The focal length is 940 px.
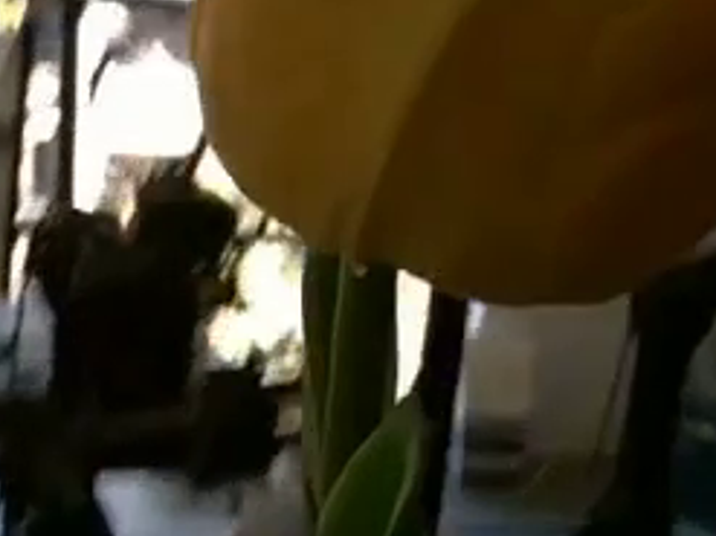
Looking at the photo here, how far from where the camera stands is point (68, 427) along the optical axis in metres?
0.447

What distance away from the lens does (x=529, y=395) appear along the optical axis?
385.8cm

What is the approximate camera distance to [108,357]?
47.2cm

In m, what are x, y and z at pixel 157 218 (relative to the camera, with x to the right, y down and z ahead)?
(-0.112, -0.027, 0.516)

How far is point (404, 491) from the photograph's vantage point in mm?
86

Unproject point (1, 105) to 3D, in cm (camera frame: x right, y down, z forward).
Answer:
(-49.3, -22.4, 126.8)

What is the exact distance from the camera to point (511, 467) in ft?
12.467

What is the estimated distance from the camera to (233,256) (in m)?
0.521

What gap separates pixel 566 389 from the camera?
12.876 ft

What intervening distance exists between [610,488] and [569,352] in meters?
2.898

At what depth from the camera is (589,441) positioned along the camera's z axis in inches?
157.86

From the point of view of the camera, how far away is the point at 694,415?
320.3cm

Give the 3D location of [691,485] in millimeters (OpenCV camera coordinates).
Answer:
(1058, 704, 3101)
